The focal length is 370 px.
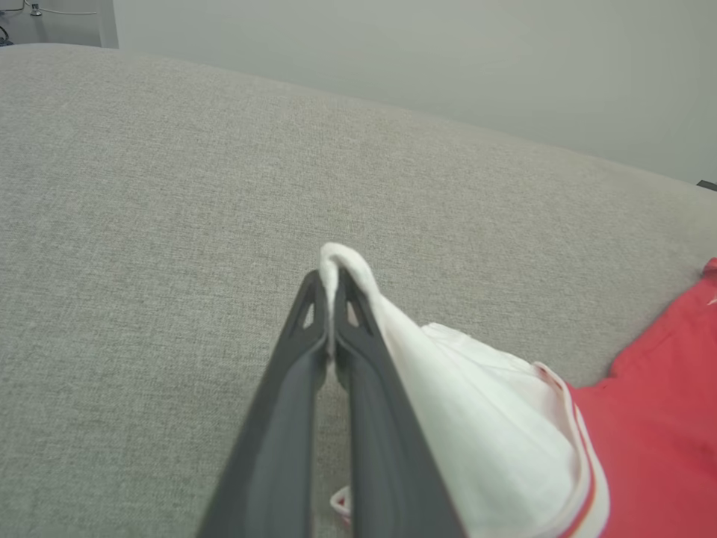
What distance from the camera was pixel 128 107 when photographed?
25.7 cm

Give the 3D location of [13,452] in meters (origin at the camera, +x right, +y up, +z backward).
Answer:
(-0.126, -0.068, -0.118)

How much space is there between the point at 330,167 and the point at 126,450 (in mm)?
216

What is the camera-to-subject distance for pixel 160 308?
16.6 cm

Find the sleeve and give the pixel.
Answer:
(481, 418)

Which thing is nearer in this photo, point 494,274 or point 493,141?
point 494,274

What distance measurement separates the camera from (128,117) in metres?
0.249

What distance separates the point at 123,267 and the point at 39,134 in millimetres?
138

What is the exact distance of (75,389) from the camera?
136mm

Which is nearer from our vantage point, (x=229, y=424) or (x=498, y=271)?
(x=229, y=424)

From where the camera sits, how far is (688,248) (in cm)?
36.4

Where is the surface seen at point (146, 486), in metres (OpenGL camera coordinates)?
(-0.078, -0.081, -0.128)

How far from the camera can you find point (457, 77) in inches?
23.85

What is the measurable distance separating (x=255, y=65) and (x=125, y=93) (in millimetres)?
363

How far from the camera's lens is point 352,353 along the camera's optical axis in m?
0.077

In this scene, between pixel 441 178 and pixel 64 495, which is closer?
pixel 64 495

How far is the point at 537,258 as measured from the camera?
0.897ft

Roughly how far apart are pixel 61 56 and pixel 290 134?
24.1cm
